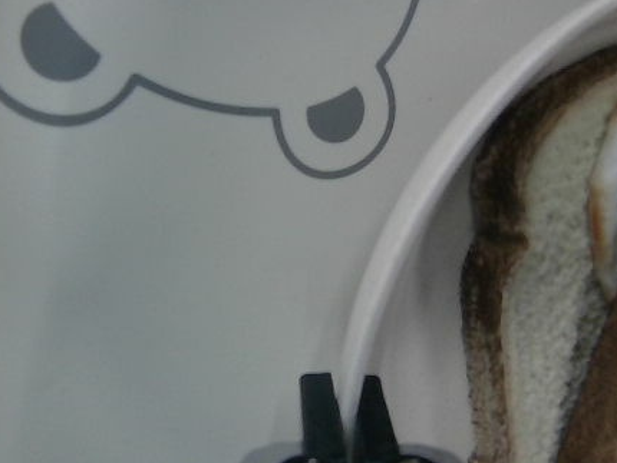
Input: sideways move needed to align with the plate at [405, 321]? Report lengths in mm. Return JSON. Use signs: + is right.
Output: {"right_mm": 18}
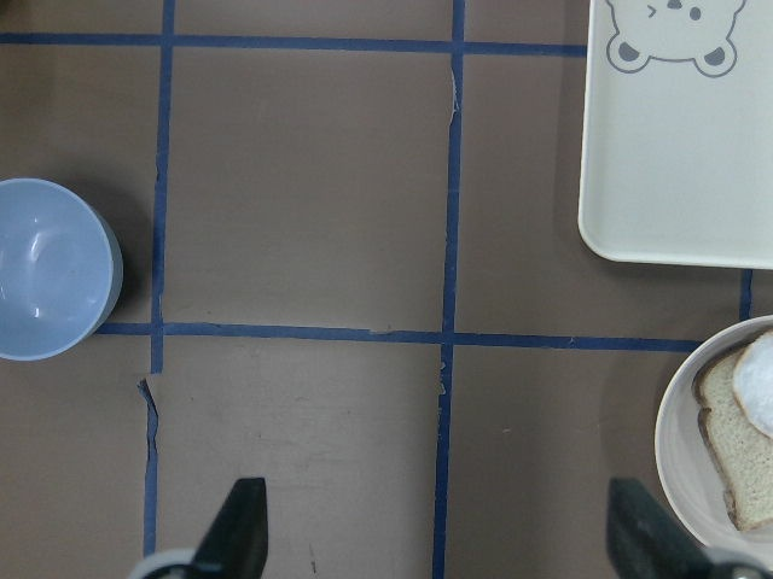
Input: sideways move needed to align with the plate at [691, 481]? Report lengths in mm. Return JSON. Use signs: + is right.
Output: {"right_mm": 231}
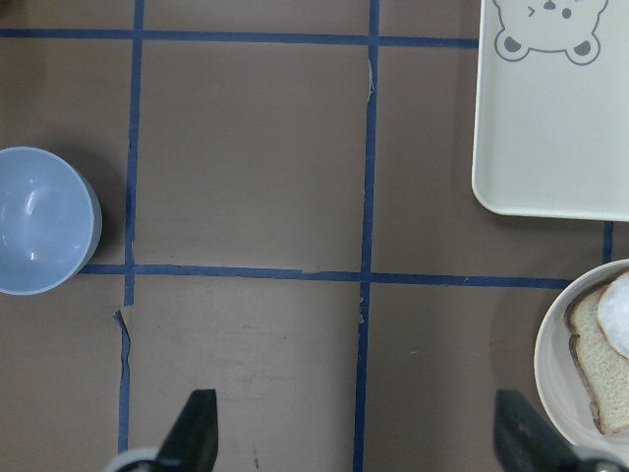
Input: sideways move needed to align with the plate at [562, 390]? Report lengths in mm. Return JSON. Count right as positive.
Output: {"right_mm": 231}
